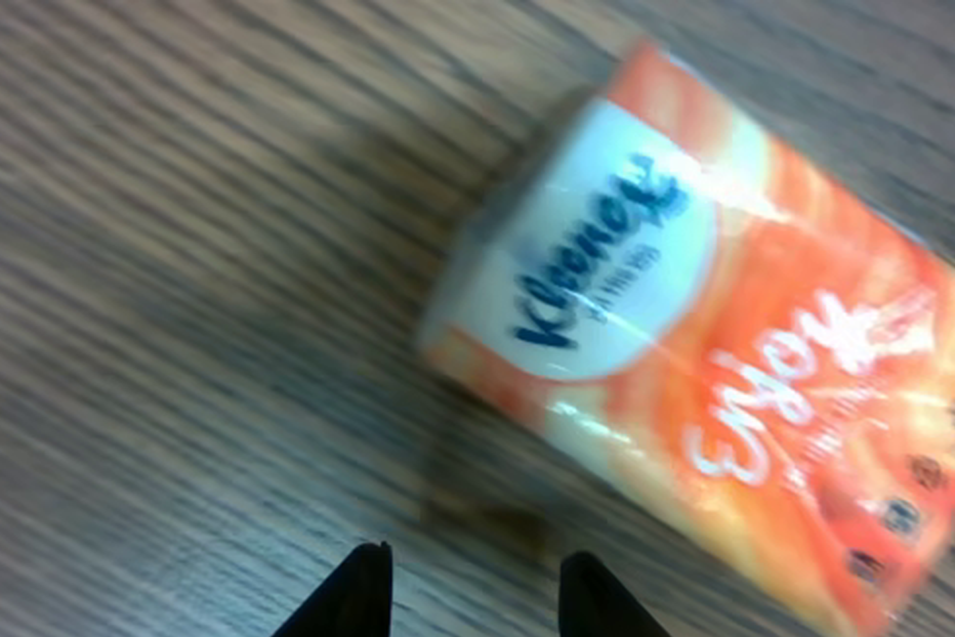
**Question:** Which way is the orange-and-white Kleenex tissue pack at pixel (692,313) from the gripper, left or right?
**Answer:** Right.

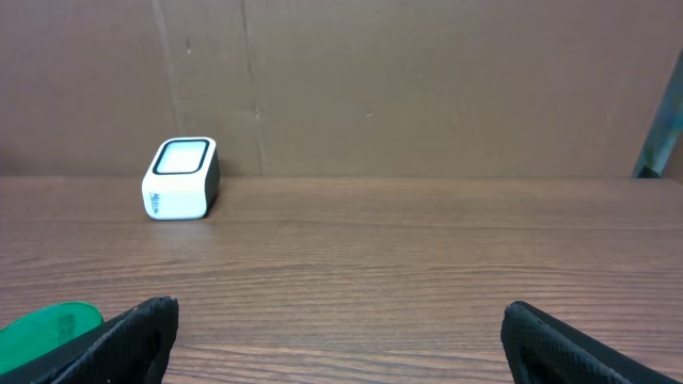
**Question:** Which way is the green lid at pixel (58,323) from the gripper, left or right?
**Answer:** Left.

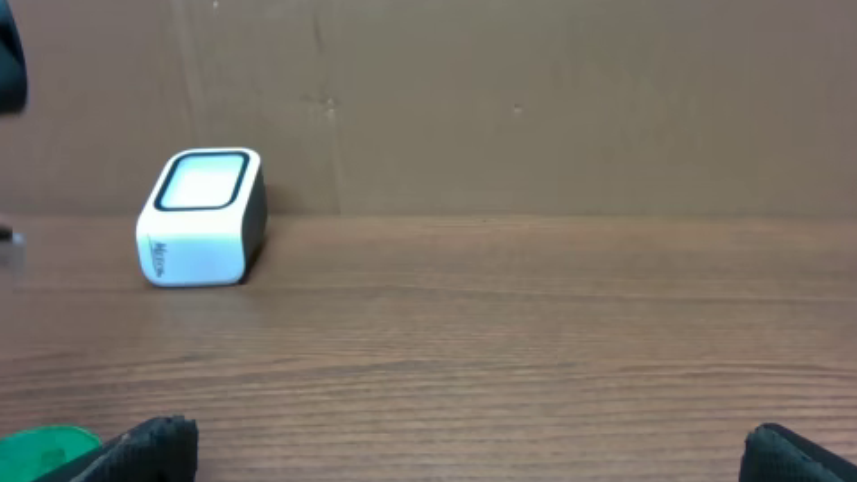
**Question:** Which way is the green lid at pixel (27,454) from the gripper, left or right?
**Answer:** Left.

